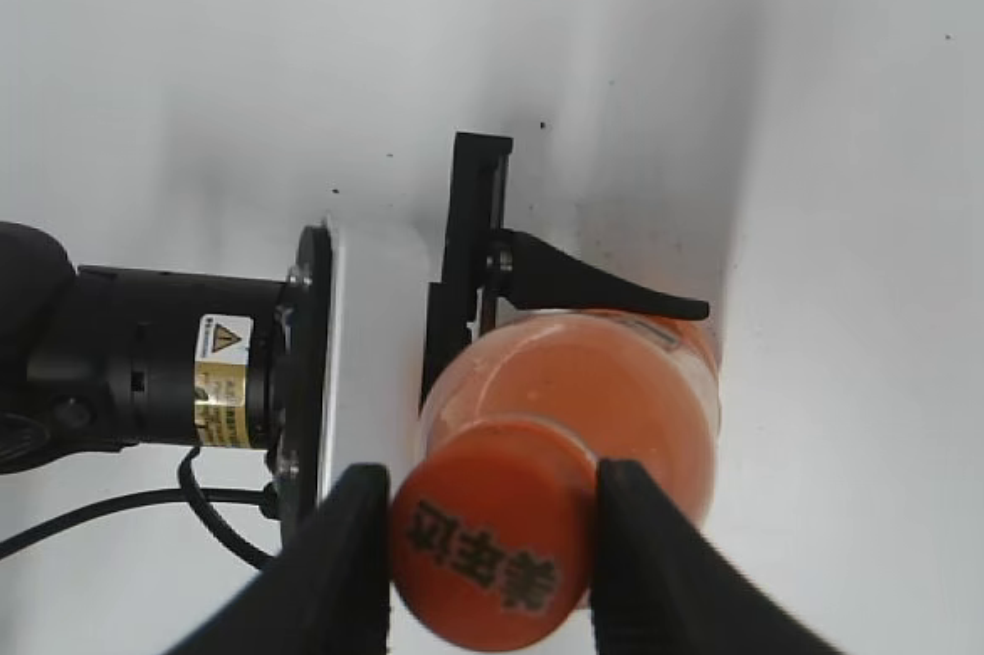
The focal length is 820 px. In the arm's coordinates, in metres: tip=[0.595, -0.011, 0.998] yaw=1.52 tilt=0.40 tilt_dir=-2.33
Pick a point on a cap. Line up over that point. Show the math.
Cap: pixel (492, 555)
Spot straight below the gripper: (496, 524)
Error right in the image ≈ 0.004 m
Error up in the image ≈ 0.002 m
Image right, in the arm's axes = (cos(yaw), sin(yaw)) = (cos(1.52), sin(1.52)) = (0.051, 0.999)
Image up, in the arm's axes = (-sin(yaw), cos(yaw)) = (-0.999, 0.051)
Move = error right × image right + error up × image up = 0.004 × (0.051, 0.999) + 0.002 × (-0.999, 0.051) = (-0.002, 0.004) m
Target = tip + move = (0.595, -0.011) + (-0.002, 0.004) = (0.593, -0.007) m
Distance to move = √((-0.002)² + 0.004²) = 0.004 m
Lined up before moving (within 0.02 m)? 0.004 < 0.02, so yes
